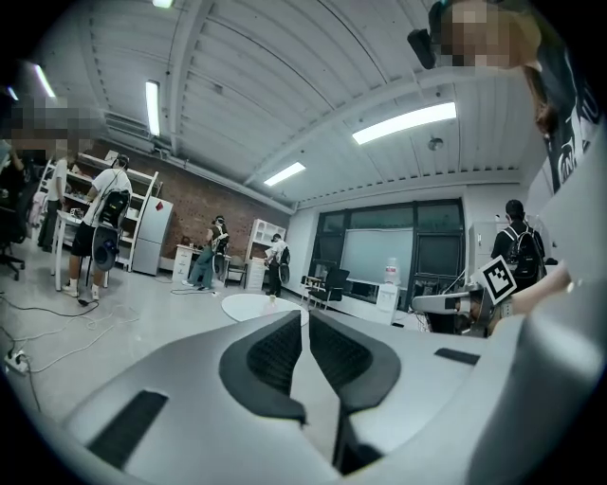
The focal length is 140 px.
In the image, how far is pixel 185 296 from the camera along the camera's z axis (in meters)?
1.841

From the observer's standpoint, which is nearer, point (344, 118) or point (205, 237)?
point (344, 118)

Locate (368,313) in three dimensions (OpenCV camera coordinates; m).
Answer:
(1.238, 1.393, 2.523)

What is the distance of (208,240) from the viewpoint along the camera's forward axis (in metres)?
2.527

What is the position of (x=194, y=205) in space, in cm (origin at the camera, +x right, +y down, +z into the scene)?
(-270.4, -91.9, 294.3)

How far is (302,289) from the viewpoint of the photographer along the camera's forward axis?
12.268 feet

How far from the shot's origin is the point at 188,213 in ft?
9.350

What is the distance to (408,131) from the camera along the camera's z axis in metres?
1.387

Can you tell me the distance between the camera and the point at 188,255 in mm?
2483

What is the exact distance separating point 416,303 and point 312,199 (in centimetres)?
425.0

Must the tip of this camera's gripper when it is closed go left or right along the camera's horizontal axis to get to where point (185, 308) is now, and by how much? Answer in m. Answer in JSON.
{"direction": "left", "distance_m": 1.624}

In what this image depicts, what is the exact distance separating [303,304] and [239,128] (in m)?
3.688

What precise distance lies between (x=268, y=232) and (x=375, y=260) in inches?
115.39

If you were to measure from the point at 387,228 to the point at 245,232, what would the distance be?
363.9cm

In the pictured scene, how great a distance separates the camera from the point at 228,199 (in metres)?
3.511

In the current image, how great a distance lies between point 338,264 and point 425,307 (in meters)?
3.424

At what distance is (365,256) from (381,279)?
642 mm

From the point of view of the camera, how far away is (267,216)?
436.6cm

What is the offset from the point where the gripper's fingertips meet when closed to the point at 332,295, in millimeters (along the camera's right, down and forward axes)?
(477, 896, 2359)

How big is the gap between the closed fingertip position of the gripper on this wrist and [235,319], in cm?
59.7

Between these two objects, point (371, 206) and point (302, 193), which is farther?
point (302, 193)

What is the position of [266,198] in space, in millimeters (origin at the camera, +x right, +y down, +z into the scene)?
(-1090, -1253, 3889)

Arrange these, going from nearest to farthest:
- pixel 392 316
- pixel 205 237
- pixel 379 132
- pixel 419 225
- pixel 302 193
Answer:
1. pixel 379 132
2. pixel 392 316
3. pixel 419 225
4. pixel 205 237
5. pixel 302 193

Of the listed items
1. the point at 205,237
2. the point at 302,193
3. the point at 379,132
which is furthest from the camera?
the point at 302,193

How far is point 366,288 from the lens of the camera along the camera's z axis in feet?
9.517

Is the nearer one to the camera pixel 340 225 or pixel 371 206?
pixel 371 206

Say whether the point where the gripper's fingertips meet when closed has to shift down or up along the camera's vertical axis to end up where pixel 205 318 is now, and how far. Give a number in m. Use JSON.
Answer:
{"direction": "down", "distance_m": 0.907}
